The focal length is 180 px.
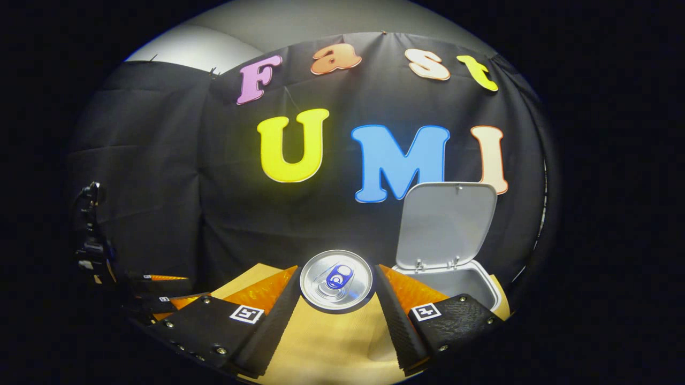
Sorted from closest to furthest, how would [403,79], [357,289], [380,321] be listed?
[357,289] → [380,321] → [403,79]

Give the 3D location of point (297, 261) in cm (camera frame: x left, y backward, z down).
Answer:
(17.3, -67.4, 31.1)

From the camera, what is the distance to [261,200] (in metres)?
0.668

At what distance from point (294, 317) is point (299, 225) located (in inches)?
15.36

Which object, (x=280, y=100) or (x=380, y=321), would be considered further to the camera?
(x=280, y=100)

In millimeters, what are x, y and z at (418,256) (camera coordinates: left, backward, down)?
(-147, -270, 122)

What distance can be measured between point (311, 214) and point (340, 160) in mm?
248

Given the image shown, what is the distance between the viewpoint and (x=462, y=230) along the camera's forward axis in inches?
9.36

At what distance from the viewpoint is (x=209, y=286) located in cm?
85.5

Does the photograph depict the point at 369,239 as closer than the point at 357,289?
No

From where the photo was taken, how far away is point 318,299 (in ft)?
0.343

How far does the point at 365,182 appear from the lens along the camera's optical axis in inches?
22.36

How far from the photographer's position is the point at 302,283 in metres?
0.116

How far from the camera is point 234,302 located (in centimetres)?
6.9

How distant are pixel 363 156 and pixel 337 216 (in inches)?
10.03

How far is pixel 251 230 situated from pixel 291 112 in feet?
1.997

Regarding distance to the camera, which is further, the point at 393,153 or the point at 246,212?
the point at 246,212

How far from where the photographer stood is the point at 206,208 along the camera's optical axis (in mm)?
748

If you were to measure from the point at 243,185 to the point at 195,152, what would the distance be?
42.5 centimetres

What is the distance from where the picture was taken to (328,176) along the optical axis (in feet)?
1.948

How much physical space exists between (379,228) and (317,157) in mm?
359

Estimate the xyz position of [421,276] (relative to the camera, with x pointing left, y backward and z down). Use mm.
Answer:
(-162, -269, 172)

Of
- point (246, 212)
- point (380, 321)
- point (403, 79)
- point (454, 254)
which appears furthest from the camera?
point (246, 212)
